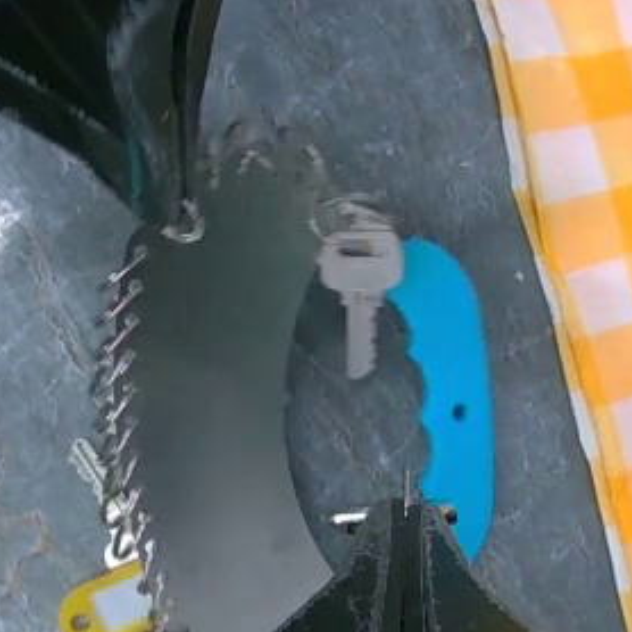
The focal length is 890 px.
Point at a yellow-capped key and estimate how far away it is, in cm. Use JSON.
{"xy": [107, 612], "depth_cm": 28.2}
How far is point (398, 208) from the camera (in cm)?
31.2
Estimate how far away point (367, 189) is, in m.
0.309
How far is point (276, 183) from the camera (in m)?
0.295
